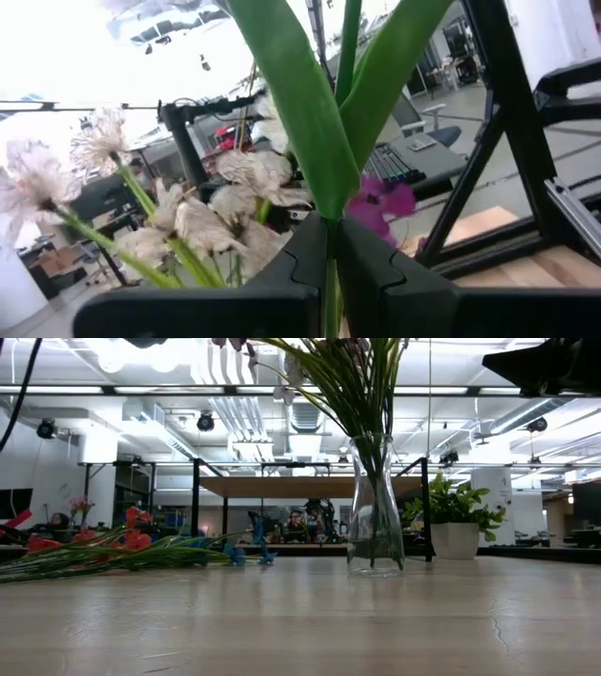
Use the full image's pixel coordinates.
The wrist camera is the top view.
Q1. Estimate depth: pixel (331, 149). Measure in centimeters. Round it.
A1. Approximately 10 centimeters

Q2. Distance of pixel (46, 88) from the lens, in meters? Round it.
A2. Approximately 2.98 meters

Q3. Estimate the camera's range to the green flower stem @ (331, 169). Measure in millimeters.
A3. Approximately 100 millimeters

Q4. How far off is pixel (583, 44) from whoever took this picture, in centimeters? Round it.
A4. Approximately 301 centimeters

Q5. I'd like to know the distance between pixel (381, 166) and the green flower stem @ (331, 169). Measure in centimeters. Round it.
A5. Approximately 91 centimeters

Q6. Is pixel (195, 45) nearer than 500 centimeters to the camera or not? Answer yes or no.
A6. Yes

